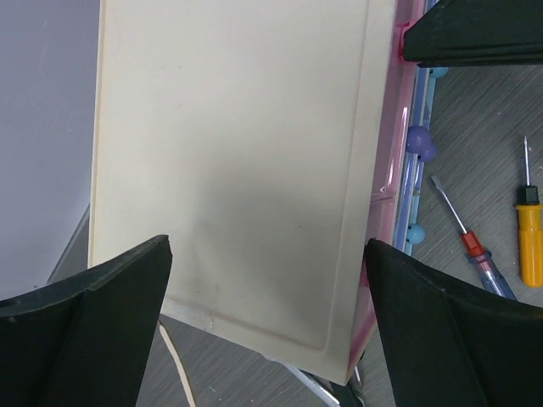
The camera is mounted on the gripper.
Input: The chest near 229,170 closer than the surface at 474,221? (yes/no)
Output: Yes.
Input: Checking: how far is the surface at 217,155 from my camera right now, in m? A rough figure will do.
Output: 0.16 metres.
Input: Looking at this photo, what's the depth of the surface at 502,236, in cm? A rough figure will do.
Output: 30 centimetres.
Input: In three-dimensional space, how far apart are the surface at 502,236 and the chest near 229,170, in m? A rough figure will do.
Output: 0.28 metres.
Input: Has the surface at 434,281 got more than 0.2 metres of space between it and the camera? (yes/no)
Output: No.
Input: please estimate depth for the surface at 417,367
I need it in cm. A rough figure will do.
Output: 9 centimetres.
